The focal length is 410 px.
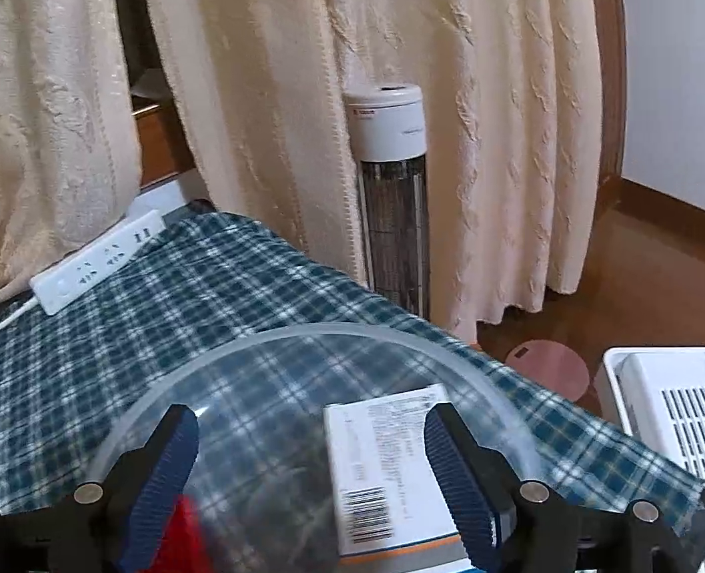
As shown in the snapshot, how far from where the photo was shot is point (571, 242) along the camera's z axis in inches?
48.23

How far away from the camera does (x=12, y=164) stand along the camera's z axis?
364mm

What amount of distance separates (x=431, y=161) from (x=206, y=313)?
604 mm

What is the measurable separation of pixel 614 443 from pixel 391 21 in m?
0.742

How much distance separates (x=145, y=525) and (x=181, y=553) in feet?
0.363

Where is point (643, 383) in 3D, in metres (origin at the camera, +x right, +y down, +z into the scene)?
(0.321, 0.101, 0.358)

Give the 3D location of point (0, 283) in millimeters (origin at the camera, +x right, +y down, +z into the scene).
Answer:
(-446, -9, 382)

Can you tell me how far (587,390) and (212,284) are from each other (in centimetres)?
110.6

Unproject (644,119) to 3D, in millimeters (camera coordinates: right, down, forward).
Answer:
(1594, -904, 1669)

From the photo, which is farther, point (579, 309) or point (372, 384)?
point (579, 309)

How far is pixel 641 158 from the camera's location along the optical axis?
179.6cm

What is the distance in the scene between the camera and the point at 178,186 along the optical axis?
0.557 m

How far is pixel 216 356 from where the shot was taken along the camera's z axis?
24.1 cm

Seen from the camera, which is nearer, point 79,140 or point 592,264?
point 79,140

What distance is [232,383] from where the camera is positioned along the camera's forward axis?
0.250 m

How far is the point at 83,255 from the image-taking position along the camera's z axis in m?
0.392

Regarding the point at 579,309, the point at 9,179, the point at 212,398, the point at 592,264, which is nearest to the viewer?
the point at 212,398

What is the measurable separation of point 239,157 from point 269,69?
148mm

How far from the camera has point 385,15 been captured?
0.636m

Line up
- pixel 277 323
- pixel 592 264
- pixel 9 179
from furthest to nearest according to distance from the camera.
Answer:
pixel 592 264 → pixel 9 179 → pixel 277 323

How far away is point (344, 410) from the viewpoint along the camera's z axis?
201 millimetres

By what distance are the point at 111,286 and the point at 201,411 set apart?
0.246 meters

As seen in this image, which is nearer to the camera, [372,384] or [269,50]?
[372,384]
